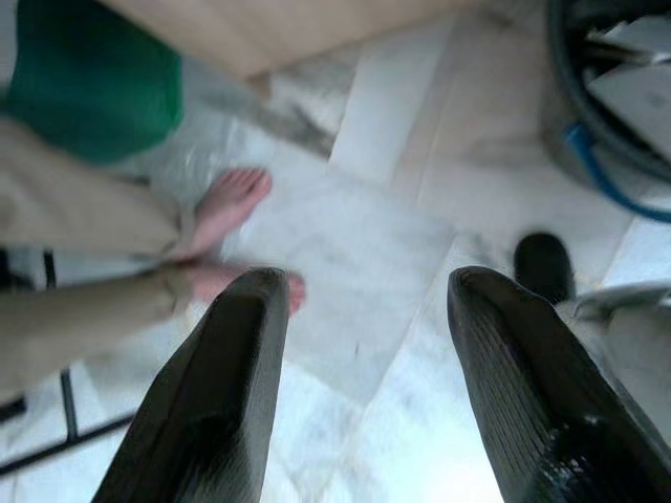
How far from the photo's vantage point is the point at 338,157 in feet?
2.13

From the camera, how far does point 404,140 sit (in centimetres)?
61.8

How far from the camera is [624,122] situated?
0.37m

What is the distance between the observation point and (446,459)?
0.60 meters

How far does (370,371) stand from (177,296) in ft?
0.99

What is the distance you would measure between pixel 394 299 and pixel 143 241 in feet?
1.13

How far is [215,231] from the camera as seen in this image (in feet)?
2.20

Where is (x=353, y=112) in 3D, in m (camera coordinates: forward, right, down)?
(0.641, 0.022, -0.210)

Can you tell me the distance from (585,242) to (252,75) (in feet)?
1.67

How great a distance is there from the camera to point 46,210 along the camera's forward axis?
346 mm

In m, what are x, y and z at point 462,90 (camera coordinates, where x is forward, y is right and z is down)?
(0.589, 0.172, -0.225)

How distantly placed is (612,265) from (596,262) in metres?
0.02

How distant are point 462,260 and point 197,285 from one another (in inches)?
15.40

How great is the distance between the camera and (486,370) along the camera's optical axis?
0.258 feet

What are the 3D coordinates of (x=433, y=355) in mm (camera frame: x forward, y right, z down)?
(605, 135, 148)

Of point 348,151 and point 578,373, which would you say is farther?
point 348,151

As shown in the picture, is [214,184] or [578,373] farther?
[214,184]

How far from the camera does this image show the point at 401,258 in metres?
0.62

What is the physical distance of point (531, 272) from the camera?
547mm

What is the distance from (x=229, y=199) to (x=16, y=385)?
376 mm

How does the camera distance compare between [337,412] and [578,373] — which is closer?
[578,373]
